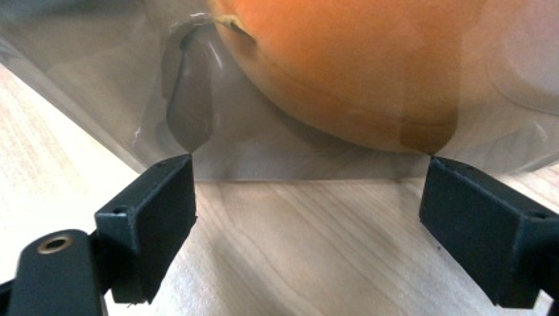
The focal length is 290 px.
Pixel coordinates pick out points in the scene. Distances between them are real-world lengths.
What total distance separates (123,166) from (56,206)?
31mm

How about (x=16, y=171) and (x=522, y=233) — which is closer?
(x=522, y=233)

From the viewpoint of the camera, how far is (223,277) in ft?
0.35

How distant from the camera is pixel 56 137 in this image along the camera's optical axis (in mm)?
142

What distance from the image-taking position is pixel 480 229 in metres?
0.07

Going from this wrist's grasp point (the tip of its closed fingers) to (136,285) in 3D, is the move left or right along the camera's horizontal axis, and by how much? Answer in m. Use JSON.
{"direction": "left", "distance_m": 0.039}

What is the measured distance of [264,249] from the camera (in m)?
0.11

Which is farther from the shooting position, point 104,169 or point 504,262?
point 104,169

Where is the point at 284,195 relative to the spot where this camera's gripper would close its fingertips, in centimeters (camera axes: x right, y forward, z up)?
(-0.7, 1.0, -1.0)

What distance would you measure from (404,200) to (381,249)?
0.02 metres

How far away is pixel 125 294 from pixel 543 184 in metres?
0.16

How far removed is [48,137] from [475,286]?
7.80 inches

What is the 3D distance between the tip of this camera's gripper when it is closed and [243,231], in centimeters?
3.3

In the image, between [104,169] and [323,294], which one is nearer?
[323,294]

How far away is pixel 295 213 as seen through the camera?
0.387 ft

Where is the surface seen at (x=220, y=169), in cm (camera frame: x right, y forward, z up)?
(-2.4, 12.1, -0.5)

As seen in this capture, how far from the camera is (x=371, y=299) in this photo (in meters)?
0.10

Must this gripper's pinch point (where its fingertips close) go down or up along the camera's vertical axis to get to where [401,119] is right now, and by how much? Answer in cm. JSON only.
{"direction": "up", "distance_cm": 1.8}

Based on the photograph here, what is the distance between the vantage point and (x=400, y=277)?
10.4 cm

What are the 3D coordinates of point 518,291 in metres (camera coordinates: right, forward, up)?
(0.051, 0.061, -0.029)

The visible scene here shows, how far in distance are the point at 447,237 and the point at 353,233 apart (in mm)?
39

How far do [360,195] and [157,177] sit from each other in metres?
0.08

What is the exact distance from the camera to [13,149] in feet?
0.45

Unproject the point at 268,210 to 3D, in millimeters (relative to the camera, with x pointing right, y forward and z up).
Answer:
(-4, 119, -22)

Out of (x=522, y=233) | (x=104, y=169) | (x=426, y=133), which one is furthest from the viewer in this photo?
(x=104, y=169)

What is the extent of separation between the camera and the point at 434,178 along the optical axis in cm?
8.3

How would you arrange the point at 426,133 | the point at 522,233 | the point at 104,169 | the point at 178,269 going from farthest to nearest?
the point at 104,169
the point at 178,269
the point at 426,133
the point at 522,233
